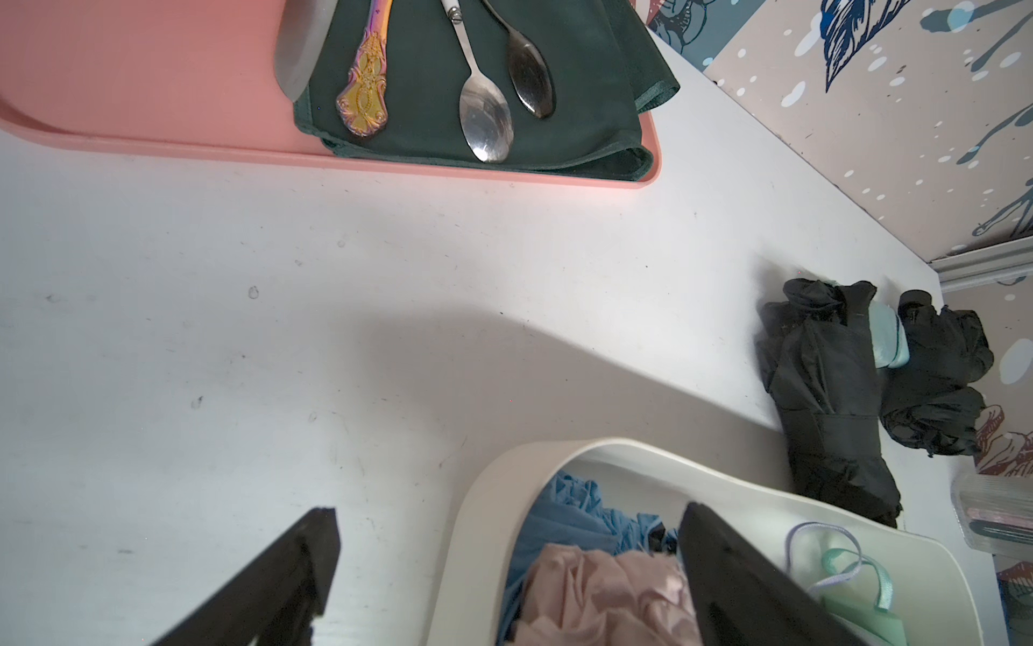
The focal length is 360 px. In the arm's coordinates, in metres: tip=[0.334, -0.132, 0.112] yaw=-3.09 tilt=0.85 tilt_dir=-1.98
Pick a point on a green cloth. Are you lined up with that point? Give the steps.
Green cloth: at (586, 68)
Where the gripper would land if lowered straight down: (420, 474)
Gap right in the image ≈ 0.103 m
Gap up in the image ≈ 0.266 m
Image right, in the arm's axes = (cos(yaw), sin(yaw)) = (cos(-3.09), sin(-3.09)) = (-0.999, -0.052)
Image up, in the arm's axes = (-sin(yaw), cos(yaw)) = (0.052, -0.999)
Move = gap right × image right + gap up × image up = 0.103 × (-0.999, -0.052) + 0.266 × (0.052, -0.999) = (-0.089, -0.271) m
Target = tip + move = (0.334, -0.132) + (-0.089, -0.271) = (0.245, -0.403) m
Length of the move = √((-0.089)² + (-0.271)²) = 0.285 m
Lined up (within 0.02 m)? 0.285 ≥ 0.02, so no
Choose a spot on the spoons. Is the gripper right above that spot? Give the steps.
Spoons: at (487, 123)
Where the gripper would land if lowered straight down: (420, 474)
Gap right in the image ≈ 0.027 m
Gap up in the image ≈ 0.196 m
Image right, in the arm's axes = (cos(yaw), sin(yaw)) = (cos(-3.09), sin(-3.09)) = (-0.999, -0.052)
Image up, in the arm's axes = (-sin(yaw), cos(yaw)) = (0.052, -0.999)
Move = gap right × image right + gap up × image up = 0.027 × (-0.999, -0.052) + 0.196 × (0.052, -0.999) = (-0.017, -0.197) m
Target = tip + move = (0.334, -0.132) + (-0.017, -0.197) = (0.317, -0.329) m
Length of the move = √((-0.017)² + (-0.197)²) = 0.198 m
Lined up (within 0.02 m)? 0.198 ≥ 0.02, so no
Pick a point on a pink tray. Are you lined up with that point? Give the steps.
Pink tray: at (139, 72)
Where the gripper would land if lowered straight down: (420, 474)
Gap right in the image ≈ -0.138 m
Gap up in the image ≈ 0.165 m
Image right, in the arm's axes = (cos(yaw), sin(yaw)) = (cos(-3.09), sin(-3.09)) = (-0.999, -0.052)
Image up, in the arm's axes = (-sin(yaw), cos(yaw)) = (0.052, -0.999)
Move = gap right × image right + gap up × image up = -0.138 × (-0.999, -0.052) + 0.165 × (0.052, -0.999) = (0.146, -0.158) m
Target = tip + move = (0.334, -0.132) + (0.146, -0.158) = (0.480, -0.290) m
Length of the move = √(0.146² + (-0.158)²) = 0.215 m
Lined up (within 0.02 m)? 0.215 ≥ 0.02, so no
